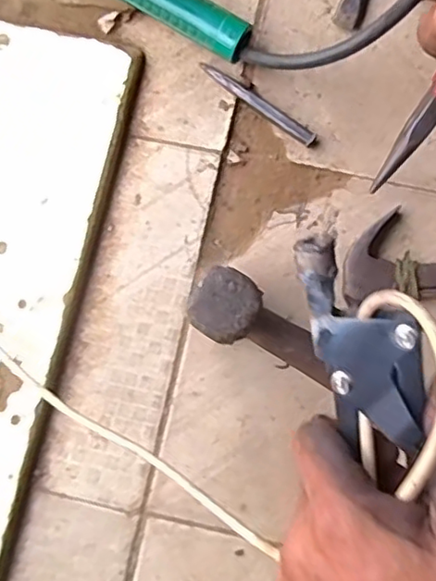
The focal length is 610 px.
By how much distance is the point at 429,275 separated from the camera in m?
0.478

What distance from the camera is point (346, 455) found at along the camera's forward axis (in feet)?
0.871

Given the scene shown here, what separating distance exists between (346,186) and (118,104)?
0.691 ft

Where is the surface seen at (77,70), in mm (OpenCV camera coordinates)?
(-125, -196, 536)

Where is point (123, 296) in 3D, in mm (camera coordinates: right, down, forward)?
(-79, 4, 524)

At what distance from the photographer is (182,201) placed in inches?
20.60

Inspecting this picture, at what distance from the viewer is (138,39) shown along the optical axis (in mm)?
545

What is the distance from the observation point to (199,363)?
1.673ft

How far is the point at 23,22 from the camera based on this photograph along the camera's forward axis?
0.551 m

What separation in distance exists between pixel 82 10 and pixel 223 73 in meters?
0.144

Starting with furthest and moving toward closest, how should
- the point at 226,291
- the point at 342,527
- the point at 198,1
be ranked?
the point at 198,1, the point at 226,291, the point at 342,527

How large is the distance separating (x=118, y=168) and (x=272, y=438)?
26.3 centimetres

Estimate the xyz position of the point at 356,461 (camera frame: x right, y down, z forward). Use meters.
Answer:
(0.061, 0.073, 0.270)

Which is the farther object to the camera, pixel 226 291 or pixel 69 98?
pixel 69 98

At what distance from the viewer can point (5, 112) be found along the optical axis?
0.542m

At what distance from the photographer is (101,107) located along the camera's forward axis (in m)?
0.531

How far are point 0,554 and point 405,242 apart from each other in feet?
1.323

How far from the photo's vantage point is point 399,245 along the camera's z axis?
0.497 meters

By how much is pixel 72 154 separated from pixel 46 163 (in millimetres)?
24

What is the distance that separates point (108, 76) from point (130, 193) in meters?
0.106

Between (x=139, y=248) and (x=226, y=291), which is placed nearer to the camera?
(x=226, y=291)

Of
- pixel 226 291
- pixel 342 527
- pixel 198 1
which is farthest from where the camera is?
pixel 198 1

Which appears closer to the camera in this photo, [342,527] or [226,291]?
[342,527]
